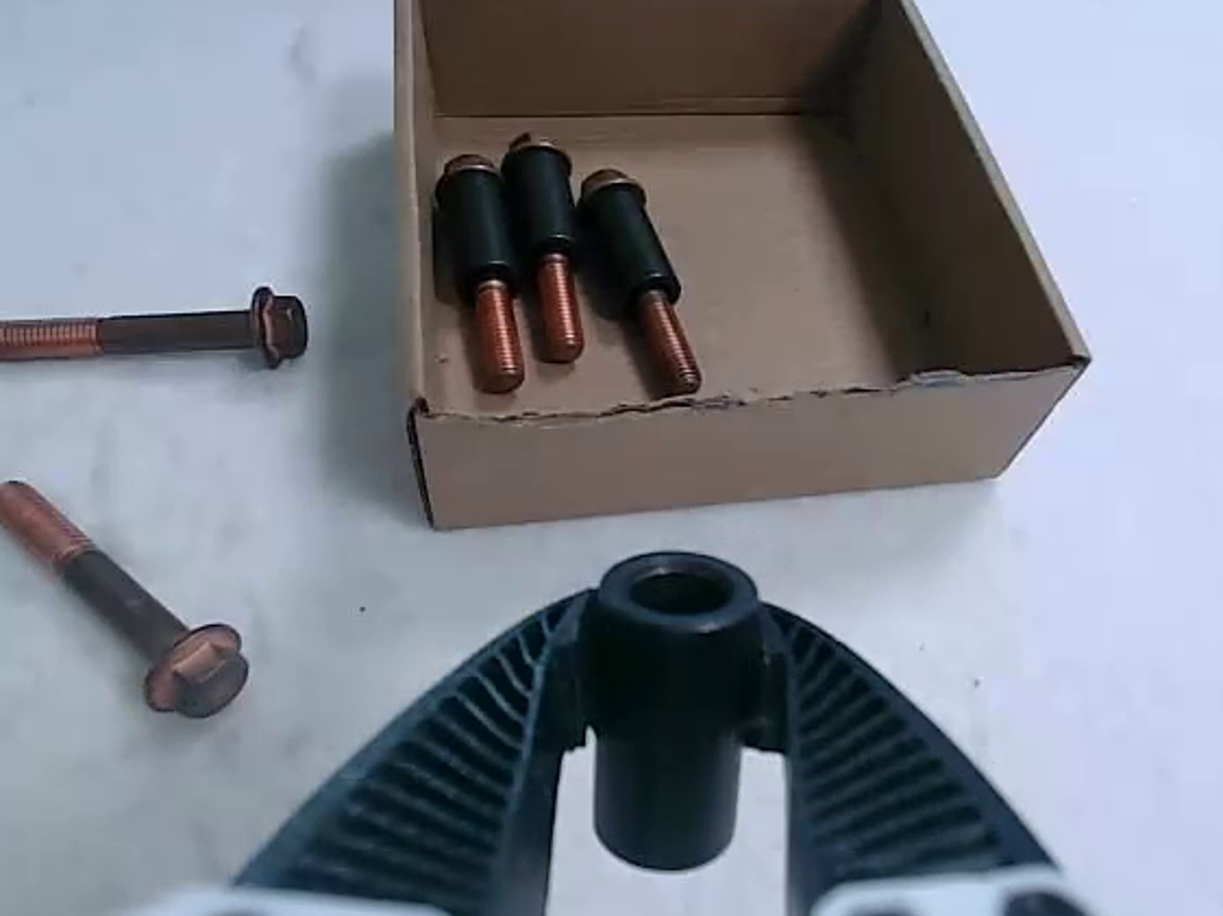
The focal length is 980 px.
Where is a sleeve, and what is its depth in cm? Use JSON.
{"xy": [677, 708], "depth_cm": 12.1}
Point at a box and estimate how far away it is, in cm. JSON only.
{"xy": [719, 458], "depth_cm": 22.5}
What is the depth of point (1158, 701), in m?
0.235
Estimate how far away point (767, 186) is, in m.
0.311
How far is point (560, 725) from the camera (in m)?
0.115
